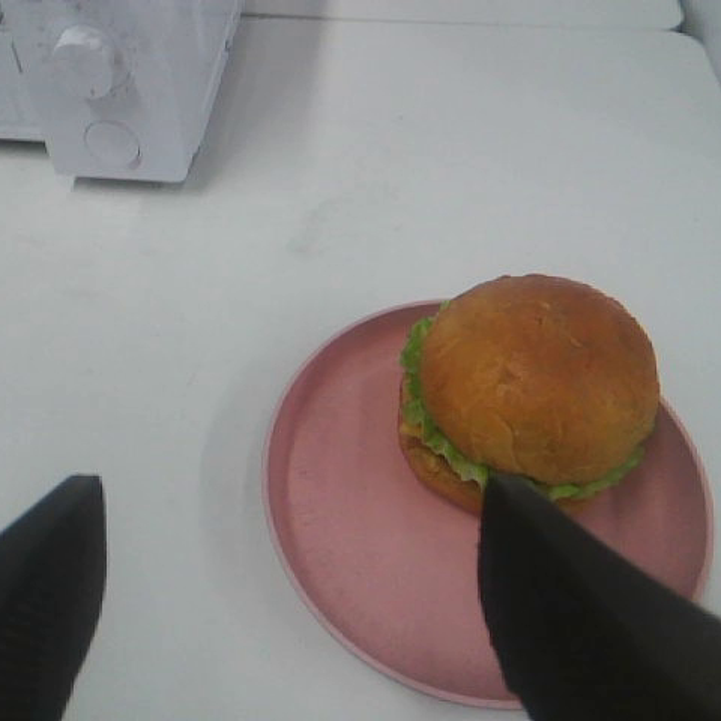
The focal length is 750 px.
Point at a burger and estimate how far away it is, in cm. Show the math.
Location: (535, 377)
Edges: (401, 395), (659, 391)
Apparent span = sqrt((659 - 401)^2 + (395 - 391)^2) = 258 px
Real span: about 11.0 cm
Distance from the camera = focal length * real span / apparent span = 750 * 11.0 / 258 = 32.0 cm
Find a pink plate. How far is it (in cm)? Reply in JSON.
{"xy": [340, 497], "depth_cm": 38.0}
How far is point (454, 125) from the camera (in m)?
0.585
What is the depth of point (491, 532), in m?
0.116
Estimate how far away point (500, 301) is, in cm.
32.2
